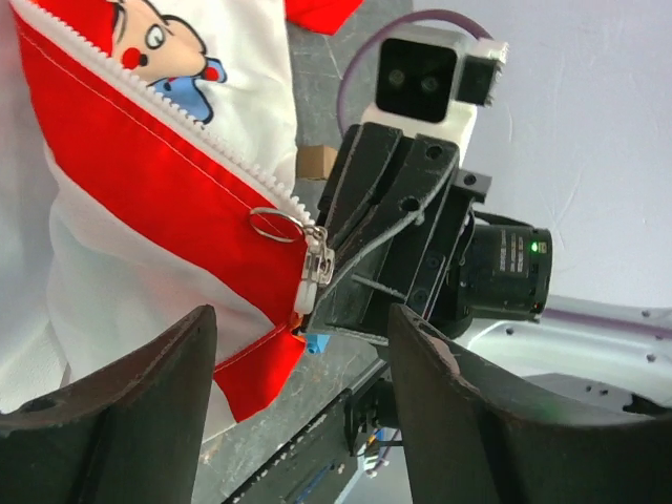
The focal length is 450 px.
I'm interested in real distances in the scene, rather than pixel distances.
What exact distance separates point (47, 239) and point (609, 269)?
0.823 meters

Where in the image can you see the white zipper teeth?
(169, 105)

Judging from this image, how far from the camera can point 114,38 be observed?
0.685ft

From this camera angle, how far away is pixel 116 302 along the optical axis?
0.592 feet

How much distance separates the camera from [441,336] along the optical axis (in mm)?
110

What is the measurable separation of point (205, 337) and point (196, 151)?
0.058 meters

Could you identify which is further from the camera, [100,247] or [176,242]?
[100,247]

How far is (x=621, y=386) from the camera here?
343 millimetres

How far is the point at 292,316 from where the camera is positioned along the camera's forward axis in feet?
0.489

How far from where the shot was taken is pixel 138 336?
180 millimetres

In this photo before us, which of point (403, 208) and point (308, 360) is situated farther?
point (308, 360)

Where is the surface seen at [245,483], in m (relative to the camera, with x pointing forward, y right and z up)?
(0.364, -0.074, -0.189)

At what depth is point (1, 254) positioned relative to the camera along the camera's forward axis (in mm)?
186

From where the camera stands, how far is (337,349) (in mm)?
534

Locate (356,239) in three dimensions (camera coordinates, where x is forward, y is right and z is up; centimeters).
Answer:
(17.9, 0.8, 0.5)

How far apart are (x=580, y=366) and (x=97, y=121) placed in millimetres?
344
